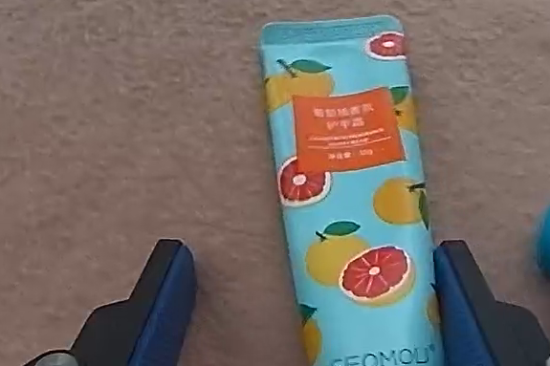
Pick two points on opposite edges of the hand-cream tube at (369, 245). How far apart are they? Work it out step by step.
Actual span ~ 3.0 cm
Edge pixels: (288, 256), (431, 237)
Span in the image = sqrt((431 - 288)**2 + (256 - 237)**2) = 144 px
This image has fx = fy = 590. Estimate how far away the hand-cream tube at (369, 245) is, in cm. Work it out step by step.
Depth = focal length * actual span / span in the image = 590 * 3.0 / 144 = 12.3 cm
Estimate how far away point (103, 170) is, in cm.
13.5
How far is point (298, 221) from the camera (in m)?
0.12
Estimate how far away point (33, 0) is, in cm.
16.1
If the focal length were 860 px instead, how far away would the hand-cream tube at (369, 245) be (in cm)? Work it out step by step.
Depth = focal length * actual span / span in the image = 860 * 3.0 / 144 = 17.9 cm
